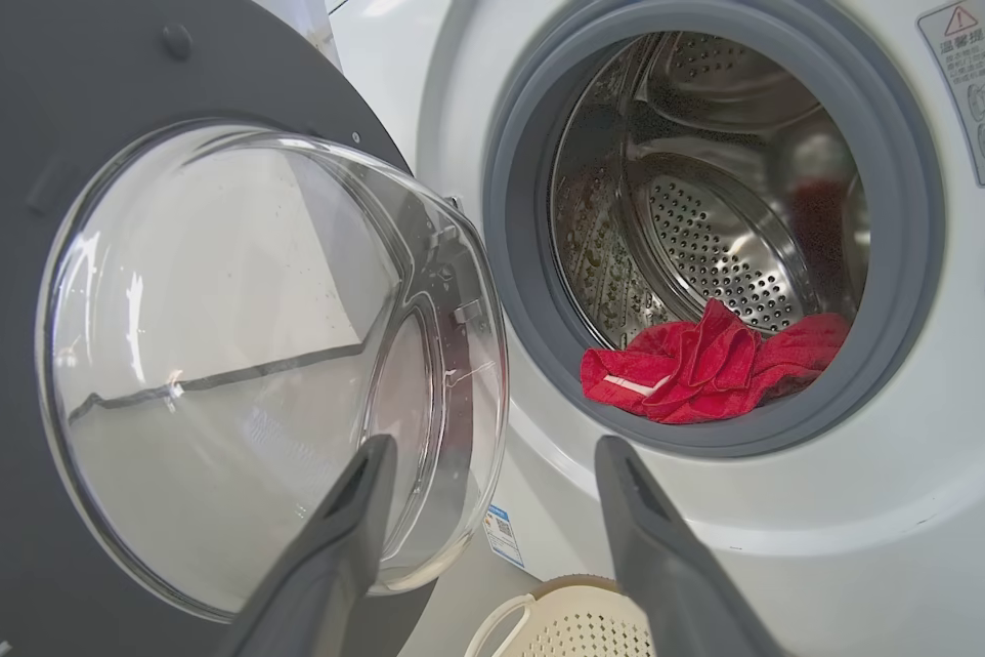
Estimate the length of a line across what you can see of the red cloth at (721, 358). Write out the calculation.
Physical size ≈ 18.9 cm
Edge pixels: (611, 404), (833, 313)
Size in the image = √((833 − 611)² + (404 − 313)²) = 240 px
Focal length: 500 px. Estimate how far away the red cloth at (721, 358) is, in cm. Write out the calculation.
Distance = focal length × physical size ÷ size in the image = 500 × 18.9 ÷ 240 = 39.4 cm
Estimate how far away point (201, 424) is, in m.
0.20
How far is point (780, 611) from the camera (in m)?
0.37
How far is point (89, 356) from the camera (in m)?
0.18
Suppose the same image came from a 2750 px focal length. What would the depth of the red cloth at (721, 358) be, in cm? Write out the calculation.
Distance = focal length × physical size ÷ size in the image = 2750 × 18.9 ÷ 240 = 216.6 cm
